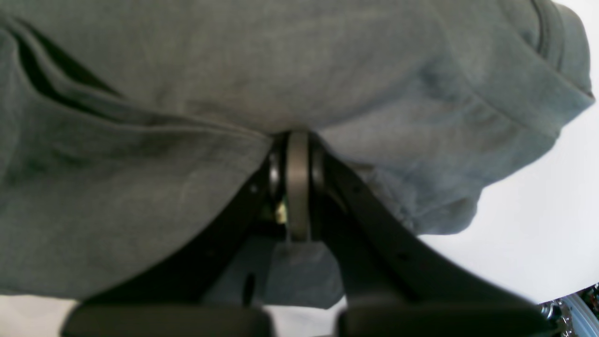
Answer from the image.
The depth of pixel x=548, y=209 is 231 millimetres.
Measured from the camera, the farther of pixel x=303, y=164 and pixel x=382, y=138 is pixel x=382, y=138.
Pixel x=570, y=186 sits 219 millimetres from the camera.
Looking through the camera, pixel x=152, y=231 is about 118 millimetres away.
